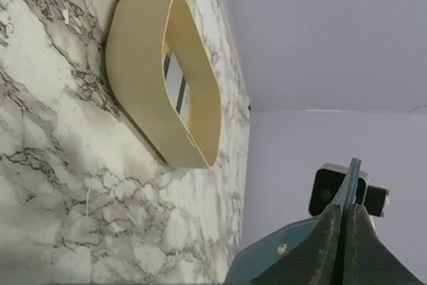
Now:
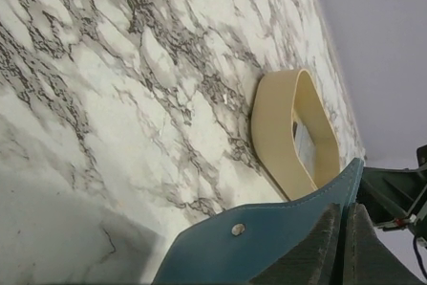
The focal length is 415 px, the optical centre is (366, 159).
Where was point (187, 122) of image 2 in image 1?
[0, 41]
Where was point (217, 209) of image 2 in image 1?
[55, 164]
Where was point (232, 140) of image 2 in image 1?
[78, 73]
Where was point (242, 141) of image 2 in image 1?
[93, 75]
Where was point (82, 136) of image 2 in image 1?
out of view
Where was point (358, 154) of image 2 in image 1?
[242, 103]
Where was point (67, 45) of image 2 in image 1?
out of view
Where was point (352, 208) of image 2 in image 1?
on the gripper
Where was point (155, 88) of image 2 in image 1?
out of view
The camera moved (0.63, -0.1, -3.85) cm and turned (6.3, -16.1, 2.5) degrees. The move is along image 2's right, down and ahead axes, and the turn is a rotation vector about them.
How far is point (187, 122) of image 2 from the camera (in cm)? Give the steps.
Match in image 1: (0, 41)
Lens distortion: too large to triangulate
Depth ≈ 28.5 cm
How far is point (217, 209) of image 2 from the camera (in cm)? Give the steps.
Match in image 1: (55, 164)
Lens distortion: too large to triangulate
Depth ≈ 32.1 cm
